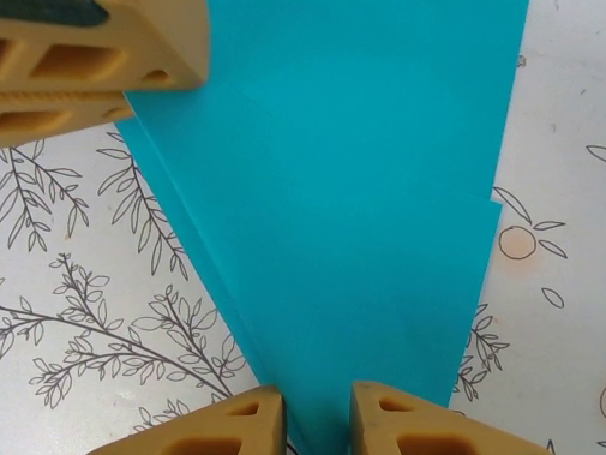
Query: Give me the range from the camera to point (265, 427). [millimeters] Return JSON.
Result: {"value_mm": 73}
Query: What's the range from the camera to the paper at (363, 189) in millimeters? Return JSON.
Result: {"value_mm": 108}
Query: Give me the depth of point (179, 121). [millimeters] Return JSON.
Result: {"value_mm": 104}
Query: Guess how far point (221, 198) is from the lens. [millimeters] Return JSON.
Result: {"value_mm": 106}
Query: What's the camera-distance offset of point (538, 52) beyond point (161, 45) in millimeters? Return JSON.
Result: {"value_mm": 52}
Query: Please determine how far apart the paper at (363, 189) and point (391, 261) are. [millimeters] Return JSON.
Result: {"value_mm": 18}
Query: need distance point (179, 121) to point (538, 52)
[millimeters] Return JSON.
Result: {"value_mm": 88}
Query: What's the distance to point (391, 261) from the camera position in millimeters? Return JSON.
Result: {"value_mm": 106}
